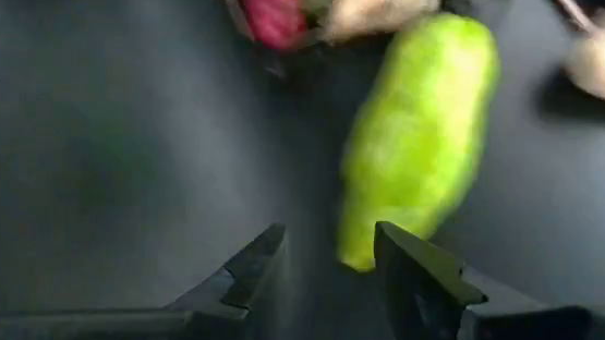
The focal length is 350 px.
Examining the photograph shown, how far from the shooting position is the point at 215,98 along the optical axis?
0.207 meters

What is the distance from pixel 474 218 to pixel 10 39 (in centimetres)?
29.8

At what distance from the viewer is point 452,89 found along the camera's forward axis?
0.145 metres

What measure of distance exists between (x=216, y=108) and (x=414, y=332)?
6.47 inches

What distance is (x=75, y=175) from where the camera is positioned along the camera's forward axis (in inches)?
7.62

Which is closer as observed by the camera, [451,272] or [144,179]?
[451,272]

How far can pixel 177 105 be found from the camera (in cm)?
20.6

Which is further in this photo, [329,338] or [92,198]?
[92,198]

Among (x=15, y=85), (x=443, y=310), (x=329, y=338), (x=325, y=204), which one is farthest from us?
(x=15, y=85)

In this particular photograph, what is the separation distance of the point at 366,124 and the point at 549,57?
14.0cm

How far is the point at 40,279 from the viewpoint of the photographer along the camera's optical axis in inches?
6.91

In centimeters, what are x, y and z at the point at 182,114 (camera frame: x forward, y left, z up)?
(20.4, 6.9, 3.2)

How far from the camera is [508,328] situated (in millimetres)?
47

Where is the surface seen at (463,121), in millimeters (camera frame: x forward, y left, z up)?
(144, -66, 20)

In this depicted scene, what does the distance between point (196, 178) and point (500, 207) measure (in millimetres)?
160

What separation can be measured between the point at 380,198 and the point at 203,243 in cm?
9.4

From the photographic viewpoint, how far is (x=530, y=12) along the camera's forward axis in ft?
0.723

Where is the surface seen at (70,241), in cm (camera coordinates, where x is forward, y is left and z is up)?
(18.1, 12.0, -3.7)

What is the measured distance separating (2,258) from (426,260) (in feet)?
0.689

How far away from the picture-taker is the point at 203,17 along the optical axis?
0.227 meters

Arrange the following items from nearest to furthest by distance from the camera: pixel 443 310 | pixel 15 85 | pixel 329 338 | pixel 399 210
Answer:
pixel 443 310 < pixel 399 210 < pixel 329 338 < pixel 15 85

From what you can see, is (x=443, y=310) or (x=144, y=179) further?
(x=144, y=179)

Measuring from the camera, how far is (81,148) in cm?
19.9
